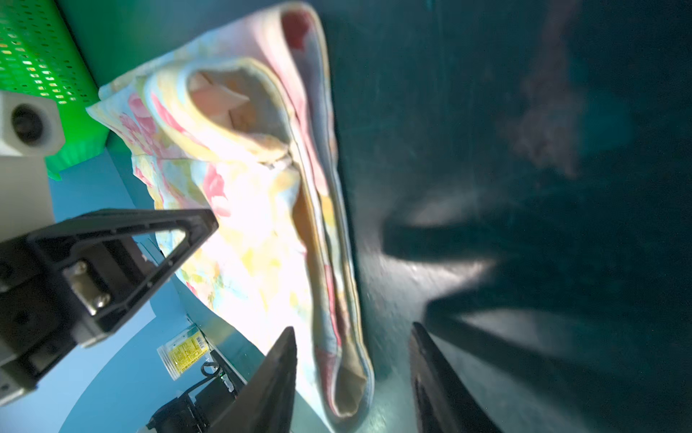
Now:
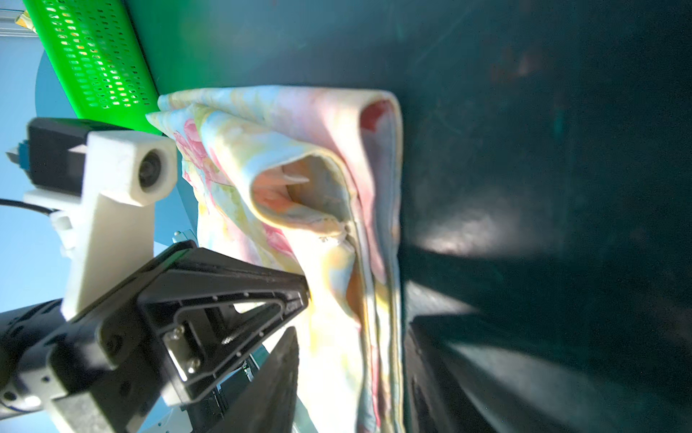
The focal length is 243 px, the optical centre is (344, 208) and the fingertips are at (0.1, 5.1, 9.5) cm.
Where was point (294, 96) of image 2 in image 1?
[230, 26]
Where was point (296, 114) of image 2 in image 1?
[233, 43]
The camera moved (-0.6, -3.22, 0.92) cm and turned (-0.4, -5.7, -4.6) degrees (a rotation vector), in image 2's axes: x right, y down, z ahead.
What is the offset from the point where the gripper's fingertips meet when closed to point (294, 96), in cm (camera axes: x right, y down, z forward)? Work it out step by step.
In image 1: (230, 26)
Lens distortion: small
Without the rotation = (230, 26) rotated by (0.4, 5.7, 4.6) degrees = (272, 23)
Shift in y = 23 - 96 = -73 px
Pixels from centre = 23 - 208 = -185 px
Depth = (focal length * move down - pixels from centre * move ahead) / shift = (243 * (-3.22) - (-185) * 0.92) / (-73) = (-782.46 - (-170.2)) / (-73) = -612.26 / (-73) = 8.4 cm
Right of the camera ≈ -1.8 cm
Down from the camera ≈ -3.6 cm
From the fingertips = (right, down, depth) - fingertips = (-1.8, -3.6, 8.4) - (0.1, 5.1, 9.5) = (-1.9, -8.7, -1.1) cm
Would closing now pinch that exact spot? no
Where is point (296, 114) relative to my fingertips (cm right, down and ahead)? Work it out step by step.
In image 1: (233, 43)
Lens distortion: small
Without the rotation = (233, 43) rotated by (0.4, 5.7, 4.6) degrees = (274, 39)
Shift in y = 39 - 114 = -75 px
Pixels from centre = 39 - 208 = -169 px
Depth = (focal length * move down - pixels from centre * move ahead) / shift = (243 * (-3.22) - (-169) * 0.92) / (-75) = (-782.46 - (-155.48)) / (-75) = -626.98 / (-75) = 8.4 cm
Right of the camera ≈ -1.7 cm
Down from the camera ≈ -3.0 cm
From the fingertips = (right, down, depth) - fingertips = (-1.7, -3.0, 8.4) - (0.1, 5.1, 9.5) = (-1.8, -8.1, -1.1) cm
Would closing now pinch that exact spot? no
